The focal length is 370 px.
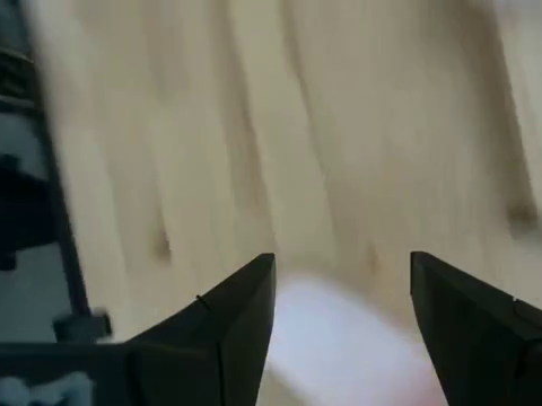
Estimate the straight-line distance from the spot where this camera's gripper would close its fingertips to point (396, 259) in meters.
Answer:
0.18

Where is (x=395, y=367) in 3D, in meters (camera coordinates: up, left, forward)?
(-0.124, -0.094, 0.266)

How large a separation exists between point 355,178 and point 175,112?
159 millimetres

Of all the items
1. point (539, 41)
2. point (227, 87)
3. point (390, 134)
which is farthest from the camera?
point (227, 87)

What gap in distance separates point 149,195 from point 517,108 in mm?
287

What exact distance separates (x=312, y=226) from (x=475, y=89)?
15.2 centimetres

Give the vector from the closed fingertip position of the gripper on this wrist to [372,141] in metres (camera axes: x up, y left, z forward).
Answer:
(0.065, -0.055, 0.161)

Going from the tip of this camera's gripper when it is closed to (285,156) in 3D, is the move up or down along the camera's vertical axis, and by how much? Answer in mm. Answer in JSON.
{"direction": "up", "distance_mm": 56}

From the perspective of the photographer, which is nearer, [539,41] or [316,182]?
[539,41]

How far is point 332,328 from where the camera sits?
28.0cm

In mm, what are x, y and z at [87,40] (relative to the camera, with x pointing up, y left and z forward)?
(143, 160, 336)

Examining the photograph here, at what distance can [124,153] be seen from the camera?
1.083ft

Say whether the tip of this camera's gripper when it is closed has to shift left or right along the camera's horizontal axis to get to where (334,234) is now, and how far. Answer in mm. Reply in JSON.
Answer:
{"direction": "right", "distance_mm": 29}

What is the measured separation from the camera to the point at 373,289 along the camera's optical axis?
0.891 feet

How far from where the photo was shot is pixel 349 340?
27.6cm

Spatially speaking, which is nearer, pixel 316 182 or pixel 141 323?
pixel 316 182

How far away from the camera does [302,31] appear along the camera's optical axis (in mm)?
280

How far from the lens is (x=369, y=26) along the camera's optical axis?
0.27m

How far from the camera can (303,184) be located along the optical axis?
11.22 inches

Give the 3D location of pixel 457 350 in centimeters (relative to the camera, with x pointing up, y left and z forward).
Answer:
(-3.2, -4.0, 7.5)

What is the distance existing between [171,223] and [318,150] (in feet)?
0.46

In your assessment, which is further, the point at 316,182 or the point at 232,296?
the point at 316,182

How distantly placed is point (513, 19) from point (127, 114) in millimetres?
300

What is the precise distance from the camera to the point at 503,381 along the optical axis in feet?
0.20

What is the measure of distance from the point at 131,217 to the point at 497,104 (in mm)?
300

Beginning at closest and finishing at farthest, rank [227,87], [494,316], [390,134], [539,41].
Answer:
[494,316], [539,41], [390,134], [227,87]

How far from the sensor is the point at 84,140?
1.121 ft
